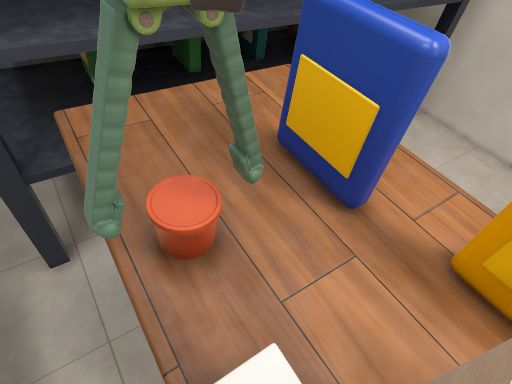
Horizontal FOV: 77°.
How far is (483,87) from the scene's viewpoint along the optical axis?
198.4cm

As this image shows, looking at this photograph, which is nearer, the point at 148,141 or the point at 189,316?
the point at 189,316

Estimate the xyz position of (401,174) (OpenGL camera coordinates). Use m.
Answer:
(0.280, 0.034, -0.617)

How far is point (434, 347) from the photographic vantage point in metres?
0.395

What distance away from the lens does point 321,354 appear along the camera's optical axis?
1.228 ft

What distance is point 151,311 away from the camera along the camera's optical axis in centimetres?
38.6

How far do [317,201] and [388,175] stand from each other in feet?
0.557

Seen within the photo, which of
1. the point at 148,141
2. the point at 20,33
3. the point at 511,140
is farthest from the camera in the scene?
the point at 511,140

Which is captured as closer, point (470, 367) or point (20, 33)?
point (470, 367)

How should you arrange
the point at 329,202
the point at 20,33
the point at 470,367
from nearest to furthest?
the point at 470,367, the point at 329,202, the point at 20,33

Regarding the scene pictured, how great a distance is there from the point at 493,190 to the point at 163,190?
2.057 m

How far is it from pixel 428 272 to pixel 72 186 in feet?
5.030

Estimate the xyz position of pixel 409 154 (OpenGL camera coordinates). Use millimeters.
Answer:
(318, 78, -664)

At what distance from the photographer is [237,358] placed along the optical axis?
36.1cm

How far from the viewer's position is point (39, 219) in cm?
104.8

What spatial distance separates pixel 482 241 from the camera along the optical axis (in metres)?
0.417

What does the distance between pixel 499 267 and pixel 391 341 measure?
0.168 meters

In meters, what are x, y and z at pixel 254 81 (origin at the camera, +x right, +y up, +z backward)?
(-0.004, 0.276, -0.801)

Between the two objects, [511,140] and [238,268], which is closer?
[238,268]

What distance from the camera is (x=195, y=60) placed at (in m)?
1.424

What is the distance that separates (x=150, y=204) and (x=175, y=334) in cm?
15.6

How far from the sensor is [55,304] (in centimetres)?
113.4

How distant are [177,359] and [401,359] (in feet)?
0.858
